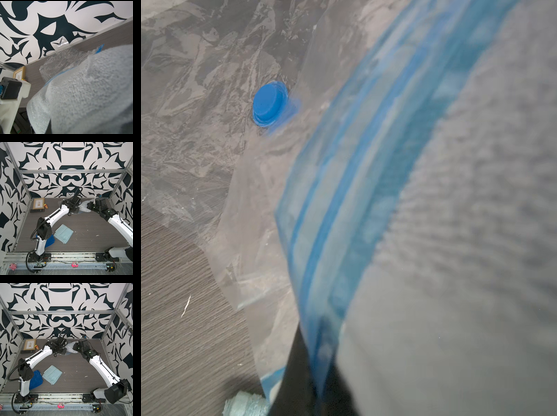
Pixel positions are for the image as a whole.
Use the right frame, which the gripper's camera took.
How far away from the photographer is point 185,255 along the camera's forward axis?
0.243 meters

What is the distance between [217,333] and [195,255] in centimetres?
8.6

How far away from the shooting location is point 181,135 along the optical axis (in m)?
0.254

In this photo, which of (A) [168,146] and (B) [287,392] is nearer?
(B) [287,392]

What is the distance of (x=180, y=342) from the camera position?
236mm

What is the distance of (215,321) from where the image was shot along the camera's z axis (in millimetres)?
244

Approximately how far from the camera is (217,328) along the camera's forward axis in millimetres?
244

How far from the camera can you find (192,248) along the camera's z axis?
0.245 m

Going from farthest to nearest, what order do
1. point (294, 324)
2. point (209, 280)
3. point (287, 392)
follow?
point (209, 280) → point (294, 324) → point (287, 392)

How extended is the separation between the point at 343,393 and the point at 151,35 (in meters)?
0.417

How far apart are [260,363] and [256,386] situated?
0.027m

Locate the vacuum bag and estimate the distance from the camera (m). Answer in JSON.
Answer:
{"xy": [159, 137], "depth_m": 0.252}

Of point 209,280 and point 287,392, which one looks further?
point 209,280

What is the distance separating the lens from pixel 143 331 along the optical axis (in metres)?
0.229

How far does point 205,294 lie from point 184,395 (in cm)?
10.1

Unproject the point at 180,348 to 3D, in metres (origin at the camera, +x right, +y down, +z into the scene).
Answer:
(-0.187, 0.147, 0.235)

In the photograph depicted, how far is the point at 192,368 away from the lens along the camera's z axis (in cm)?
23.6

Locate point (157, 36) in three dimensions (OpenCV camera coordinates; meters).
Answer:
(-0.252, -0.212, 0.262)
